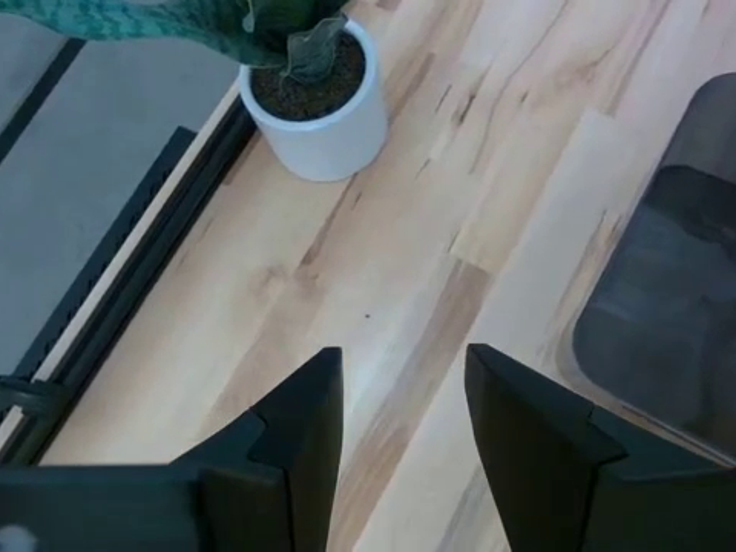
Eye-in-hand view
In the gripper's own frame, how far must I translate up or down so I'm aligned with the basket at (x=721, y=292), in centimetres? down: 6.0
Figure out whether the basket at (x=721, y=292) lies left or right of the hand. right
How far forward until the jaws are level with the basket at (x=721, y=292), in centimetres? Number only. 20.3
